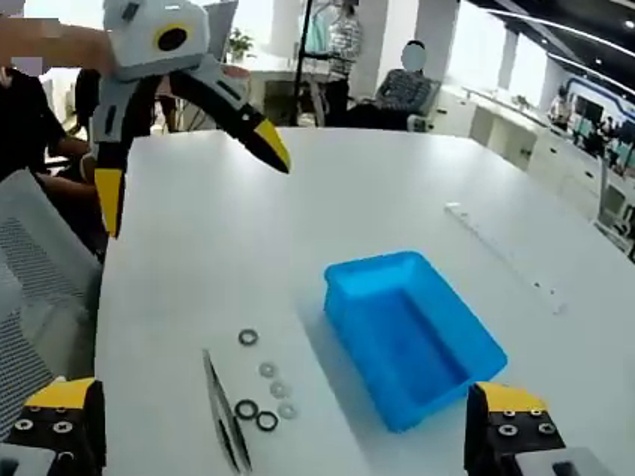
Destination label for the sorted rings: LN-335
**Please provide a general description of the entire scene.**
A robotic gripper with yellow-tipped fingers extends over a large white table that holds an open blue container, a pair of tweezers and several small dark and light rings. In the background, people are present in a bright, office-like room with white counters and large windows.

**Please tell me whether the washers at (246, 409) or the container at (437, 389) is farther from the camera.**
the container

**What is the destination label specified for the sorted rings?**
LN-335

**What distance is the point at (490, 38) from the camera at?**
397.6 centimetres

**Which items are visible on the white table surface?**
Blue container, tweezers, small rings, pale strip

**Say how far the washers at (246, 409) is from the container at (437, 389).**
17.7 centimetres

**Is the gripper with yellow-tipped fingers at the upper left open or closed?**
Open

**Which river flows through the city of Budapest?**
The Danube flows through the city of Budapest.

